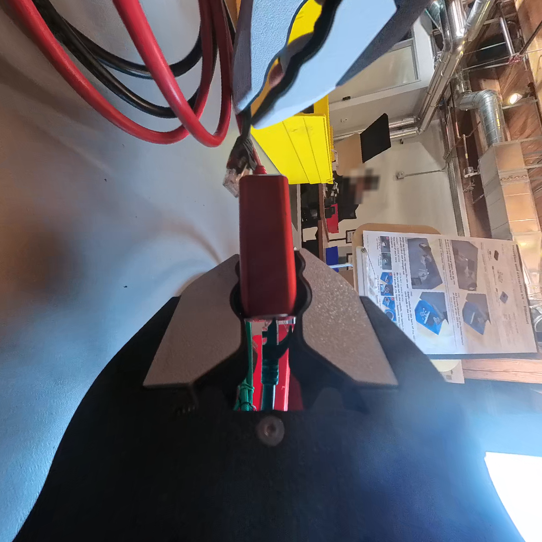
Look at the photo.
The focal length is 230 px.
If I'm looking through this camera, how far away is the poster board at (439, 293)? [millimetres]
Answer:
Approximately 534 millimetres
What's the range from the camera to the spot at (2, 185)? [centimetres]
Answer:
Approximately 7.8 centimetres
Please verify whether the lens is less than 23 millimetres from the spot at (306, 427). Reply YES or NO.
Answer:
NO
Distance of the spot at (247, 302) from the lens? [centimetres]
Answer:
Approximately 8.9 centimetres
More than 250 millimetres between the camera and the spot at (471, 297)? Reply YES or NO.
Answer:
YES
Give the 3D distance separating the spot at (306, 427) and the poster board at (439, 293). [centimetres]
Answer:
Approximately 62.1 centimetres
